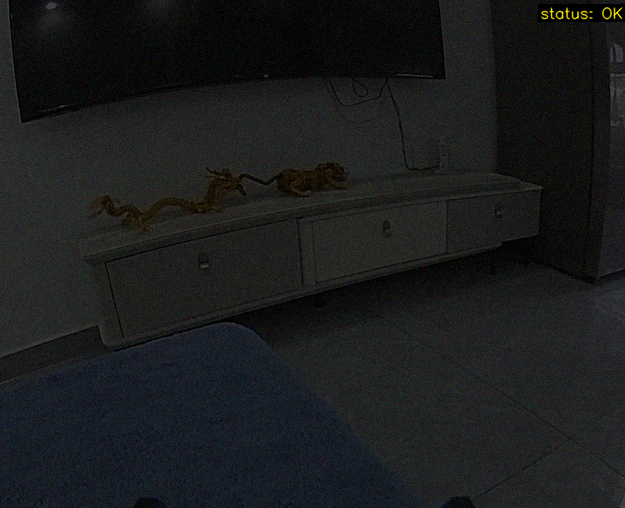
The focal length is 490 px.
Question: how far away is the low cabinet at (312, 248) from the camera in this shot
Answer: 5.0 ft

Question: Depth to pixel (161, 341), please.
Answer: 1.7 ft

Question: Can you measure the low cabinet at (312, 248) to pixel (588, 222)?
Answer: 3.9 ft

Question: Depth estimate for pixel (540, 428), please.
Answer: 3.3 ft

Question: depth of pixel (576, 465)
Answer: 2.8 ft

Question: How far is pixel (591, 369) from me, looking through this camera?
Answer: 4.0 ft

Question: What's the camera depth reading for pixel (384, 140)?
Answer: 6.2 ft

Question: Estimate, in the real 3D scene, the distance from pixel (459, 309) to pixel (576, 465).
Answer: 2.7 ft

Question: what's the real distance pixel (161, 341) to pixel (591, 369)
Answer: 4.1 ft

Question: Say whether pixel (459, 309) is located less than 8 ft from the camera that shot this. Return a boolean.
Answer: true

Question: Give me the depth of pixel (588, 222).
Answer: 5.9 ft

